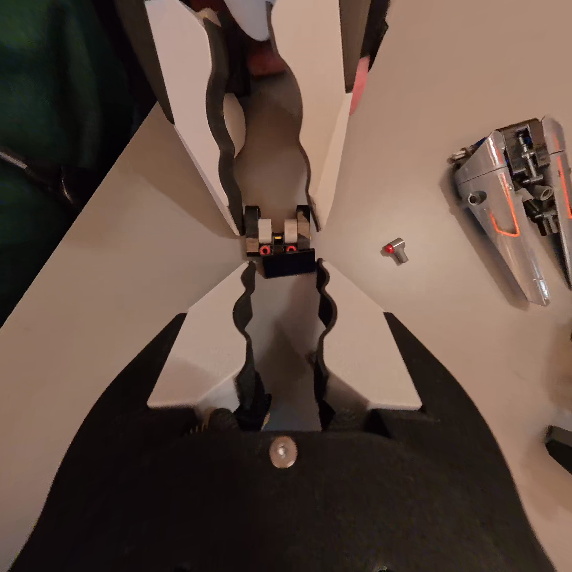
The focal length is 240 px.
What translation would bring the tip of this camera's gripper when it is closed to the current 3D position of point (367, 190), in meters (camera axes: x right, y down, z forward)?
(0.055, -0.050, 0.010)

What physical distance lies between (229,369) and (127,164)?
171mm

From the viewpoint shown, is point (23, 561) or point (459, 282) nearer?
point (23, 561)

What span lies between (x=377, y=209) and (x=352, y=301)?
91mm

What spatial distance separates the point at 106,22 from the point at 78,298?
0.688ft

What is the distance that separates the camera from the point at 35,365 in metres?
0.148

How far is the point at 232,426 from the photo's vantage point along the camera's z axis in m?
0.057

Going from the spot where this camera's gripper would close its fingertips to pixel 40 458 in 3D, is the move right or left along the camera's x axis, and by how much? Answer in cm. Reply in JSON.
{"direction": "left", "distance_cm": 14.4}

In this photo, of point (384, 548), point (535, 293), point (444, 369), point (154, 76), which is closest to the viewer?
point (384, 548)

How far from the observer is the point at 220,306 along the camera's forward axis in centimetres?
9.5

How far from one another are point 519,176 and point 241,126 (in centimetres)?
17.7

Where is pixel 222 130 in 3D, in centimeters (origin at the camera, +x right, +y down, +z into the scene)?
(-3.3, -8.1, 12.5)

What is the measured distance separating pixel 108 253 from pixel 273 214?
111 millimetres

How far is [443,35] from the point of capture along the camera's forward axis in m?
0.176

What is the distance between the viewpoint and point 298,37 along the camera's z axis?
0.298 ft

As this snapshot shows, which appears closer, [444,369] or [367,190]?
[444,369]

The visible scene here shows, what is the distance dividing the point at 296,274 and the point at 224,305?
0.214 feet

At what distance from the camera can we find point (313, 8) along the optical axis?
0.282ft

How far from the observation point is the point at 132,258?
0.157 metres

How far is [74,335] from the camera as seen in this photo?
15.0 cm

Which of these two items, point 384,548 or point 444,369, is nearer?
point 384,548

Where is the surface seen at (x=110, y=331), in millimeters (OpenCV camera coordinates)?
(-110, 28, 151)

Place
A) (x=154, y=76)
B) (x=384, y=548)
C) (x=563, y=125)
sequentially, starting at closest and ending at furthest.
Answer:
(x=384, y=548) → (x=154, y=76) → (x=563, y=125)

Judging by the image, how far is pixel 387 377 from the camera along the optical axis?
6.9 centimetres

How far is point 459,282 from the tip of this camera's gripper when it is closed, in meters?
0.111

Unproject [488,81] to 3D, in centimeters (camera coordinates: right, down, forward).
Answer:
(14.5, -14.6, 17.1)

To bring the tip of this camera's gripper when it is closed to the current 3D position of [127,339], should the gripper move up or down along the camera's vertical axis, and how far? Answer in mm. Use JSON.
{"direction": "down", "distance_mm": 48}
